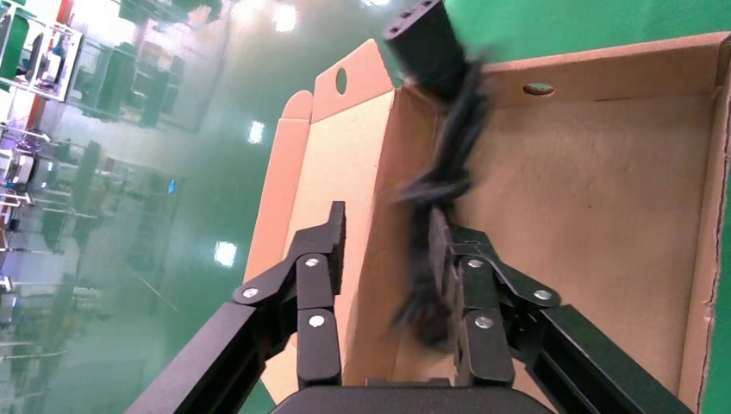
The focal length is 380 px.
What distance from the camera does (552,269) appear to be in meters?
0.222

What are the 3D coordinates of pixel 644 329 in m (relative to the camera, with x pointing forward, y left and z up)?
(0.190, -0.142, -0.060)

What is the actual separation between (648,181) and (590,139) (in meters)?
0.039

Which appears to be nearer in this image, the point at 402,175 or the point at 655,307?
the point at 655,307

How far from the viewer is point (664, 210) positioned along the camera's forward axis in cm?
19.2

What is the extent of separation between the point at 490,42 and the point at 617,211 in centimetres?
15.9

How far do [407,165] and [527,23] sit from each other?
139mm

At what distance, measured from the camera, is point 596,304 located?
204 mm

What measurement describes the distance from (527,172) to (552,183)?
0.055 ft

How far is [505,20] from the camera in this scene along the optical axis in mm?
288

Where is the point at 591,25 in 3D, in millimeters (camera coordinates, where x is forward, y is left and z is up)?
(244, -148, 123)

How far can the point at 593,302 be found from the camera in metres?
0.206

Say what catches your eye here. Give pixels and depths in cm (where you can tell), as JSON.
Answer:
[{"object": "box floor", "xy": [596, 197], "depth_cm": 21.3}, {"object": "power cord", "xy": [436, 185]}]

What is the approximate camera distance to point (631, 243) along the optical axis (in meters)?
0.199

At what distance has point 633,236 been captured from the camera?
0.199m

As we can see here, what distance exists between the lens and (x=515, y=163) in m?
0.246
